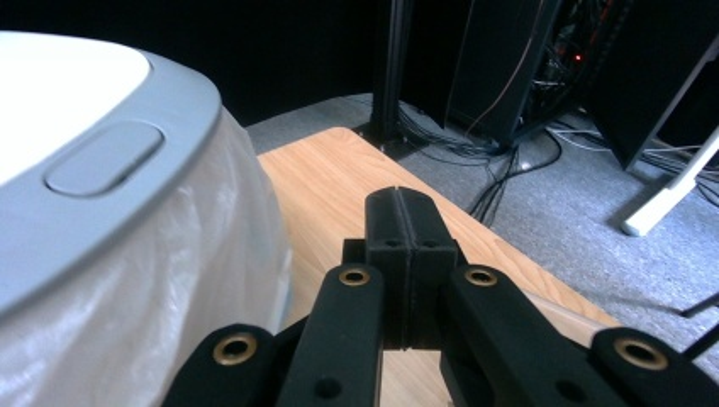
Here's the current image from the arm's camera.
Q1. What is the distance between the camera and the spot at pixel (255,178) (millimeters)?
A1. 213 millimeters.

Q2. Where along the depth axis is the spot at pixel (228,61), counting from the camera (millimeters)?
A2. 1191 millimeters.

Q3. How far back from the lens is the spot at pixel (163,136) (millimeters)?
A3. 139 millimeters.

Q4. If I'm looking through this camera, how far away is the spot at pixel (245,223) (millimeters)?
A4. 201 millimeters.

